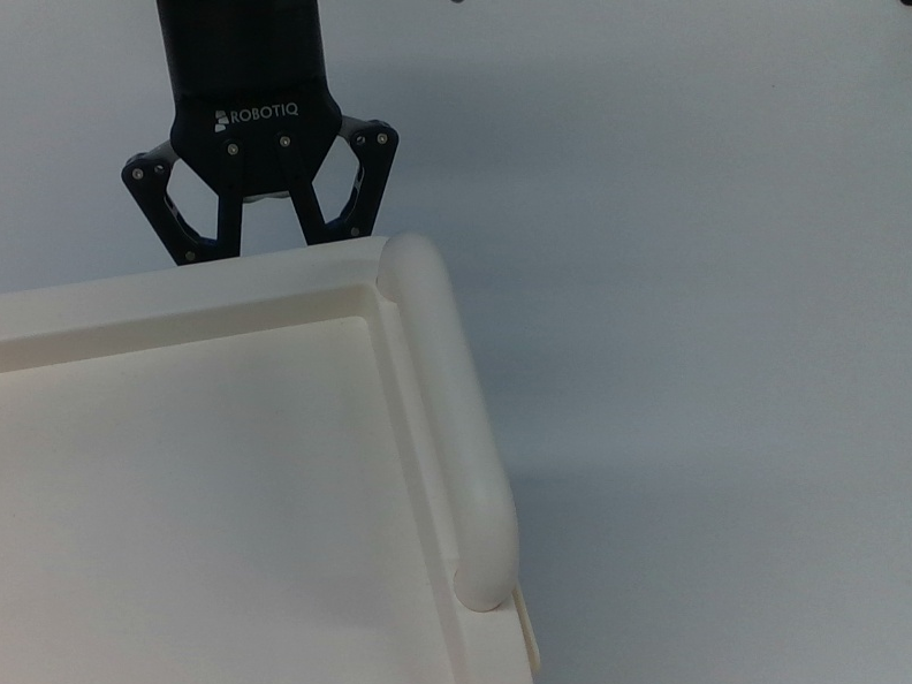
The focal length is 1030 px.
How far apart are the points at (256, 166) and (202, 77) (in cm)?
5.3
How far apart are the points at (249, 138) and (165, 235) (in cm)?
6.3
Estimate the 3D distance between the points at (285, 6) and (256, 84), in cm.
3.6
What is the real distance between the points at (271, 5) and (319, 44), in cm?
3.5
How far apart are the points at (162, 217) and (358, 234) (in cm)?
9.7
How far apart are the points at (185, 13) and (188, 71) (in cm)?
2.6
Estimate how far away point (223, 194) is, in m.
0.49
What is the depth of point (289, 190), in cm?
50.6
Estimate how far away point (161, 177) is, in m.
0.50
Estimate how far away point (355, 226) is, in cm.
50.9
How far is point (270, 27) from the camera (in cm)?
45.4
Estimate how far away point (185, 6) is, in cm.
45.4
